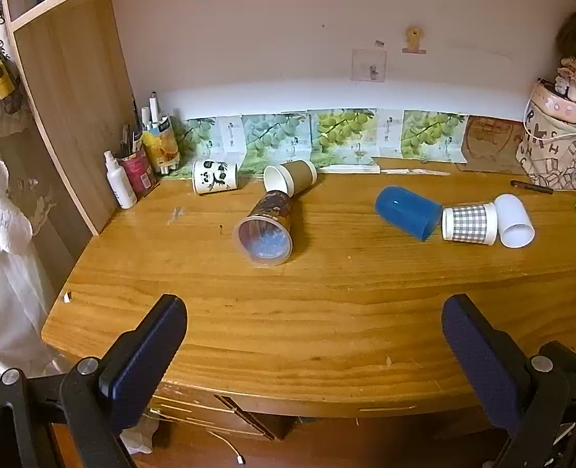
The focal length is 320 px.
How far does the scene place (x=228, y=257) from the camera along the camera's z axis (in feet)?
1.688

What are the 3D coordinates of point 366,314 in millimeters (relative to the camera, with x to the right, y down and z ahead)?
(105, 110, 414)

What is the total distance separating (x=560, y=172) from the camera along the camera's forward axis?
0.500m

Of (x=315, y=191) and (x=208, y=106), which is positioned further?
(x=208, y=106)

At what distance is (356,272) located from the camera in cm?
46.7

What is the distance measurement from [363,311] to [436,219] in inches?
7.63

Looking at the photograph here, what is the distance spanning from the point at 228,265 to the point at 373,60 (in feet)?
1.573

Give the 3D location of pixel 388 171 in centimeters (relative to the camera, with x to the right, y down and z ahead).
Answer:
(21.0, -13.0, 63.8)

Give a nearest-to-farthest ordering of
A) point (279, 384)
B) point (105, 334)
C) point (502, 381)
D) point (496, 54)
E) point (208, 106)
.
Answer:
point (502, 381) → point (279, 384) → point (105, 334) → point (496, 54) → point (208, 106)

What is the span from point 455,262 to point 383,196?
0.161m

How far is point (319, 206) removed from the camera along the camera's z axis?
1.899 ft

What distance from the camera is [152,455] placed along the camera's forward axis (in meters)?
0.858

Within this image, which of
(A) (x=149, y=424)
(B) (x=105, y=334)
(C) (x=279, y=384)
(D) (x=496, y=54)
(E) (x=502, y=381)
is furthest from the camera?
(A) (x=149, y=424)

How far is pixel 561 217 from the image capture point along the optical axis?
18.84 inches

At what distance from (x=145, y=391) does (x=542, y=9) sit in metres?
0.821

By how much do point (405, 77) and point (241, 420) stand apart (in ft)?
2.562

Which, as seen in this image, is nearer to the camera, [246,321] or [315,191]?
[246,321]

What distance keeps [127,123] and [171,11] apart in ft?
0.909

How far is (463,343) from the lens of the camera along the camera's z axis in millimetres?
89

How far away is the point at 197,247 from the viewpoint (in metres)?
0.535

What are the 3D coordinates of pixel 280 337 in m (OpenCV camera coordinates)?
(-0.011, 0.137, 0.405)

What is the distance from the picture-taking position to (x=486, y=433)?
2.531 ft

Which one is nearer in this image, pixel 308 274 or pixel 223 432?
pixel 308 274
